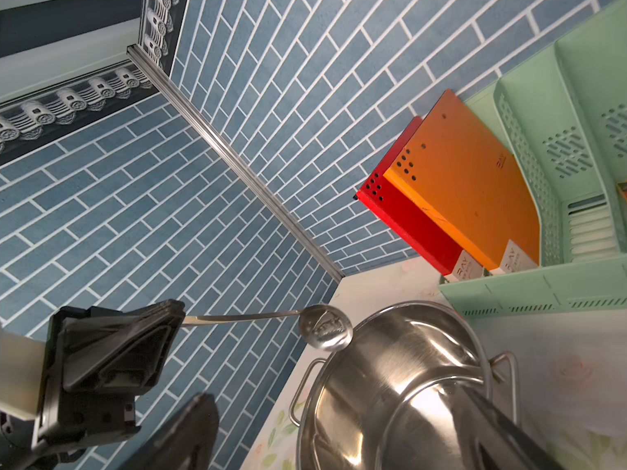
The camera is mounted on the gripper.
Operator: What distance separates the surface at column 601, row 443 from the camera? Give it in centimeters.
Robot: 27.6 cm
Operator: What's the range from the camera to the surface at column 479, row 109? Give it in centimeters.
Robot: 48.9 cm
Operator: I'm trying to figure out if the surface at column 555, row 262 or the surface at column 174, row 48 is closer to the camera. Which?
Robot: the surface at column 555, row 262
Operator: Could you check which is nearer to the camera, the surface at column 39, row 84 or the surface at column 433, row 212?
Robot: the surface at column 433, row 212
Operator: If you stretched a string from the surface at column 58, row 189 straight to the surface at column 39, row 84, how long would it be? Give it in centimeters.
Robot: 23.8 cm
